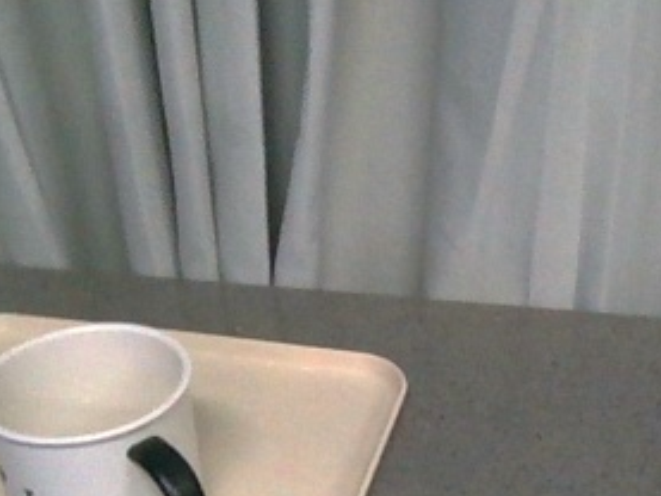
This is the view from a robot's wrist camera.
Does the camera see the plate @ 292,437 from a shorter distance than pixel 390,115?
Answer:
Yes
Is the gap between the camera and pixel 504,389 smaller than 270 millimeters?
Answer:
No
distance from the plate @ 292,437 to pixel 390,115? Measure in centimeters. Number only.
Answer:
22.5
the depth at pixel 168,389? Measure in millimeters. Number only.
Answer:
454
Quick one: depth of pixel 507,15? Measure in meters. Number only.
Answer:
0.543
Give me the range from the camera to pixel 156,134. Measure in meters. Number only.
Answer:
0.670
